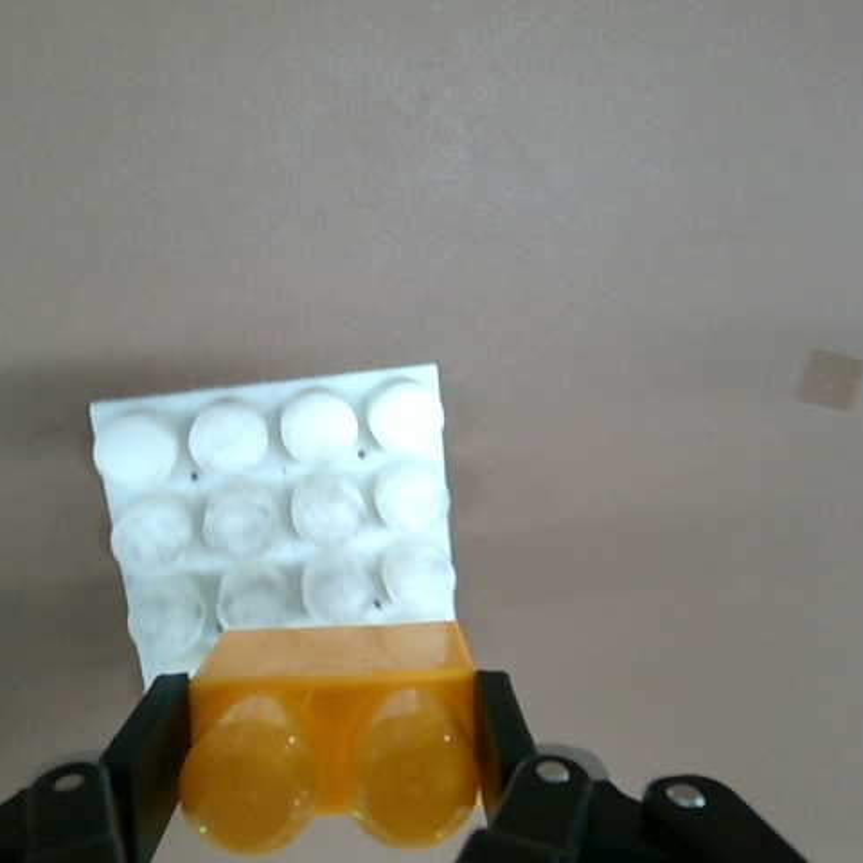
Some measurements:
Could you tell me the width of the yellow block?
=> 5.6 cm
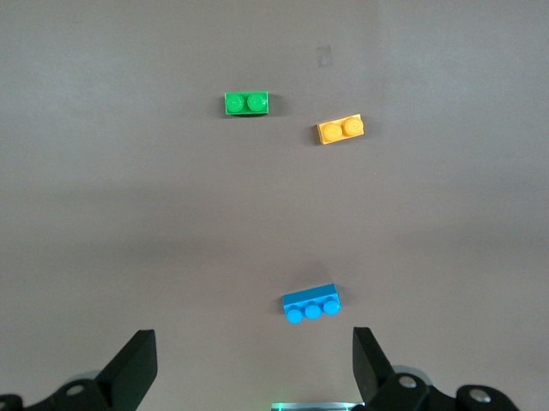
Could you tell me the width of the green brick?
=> 3.3 cm
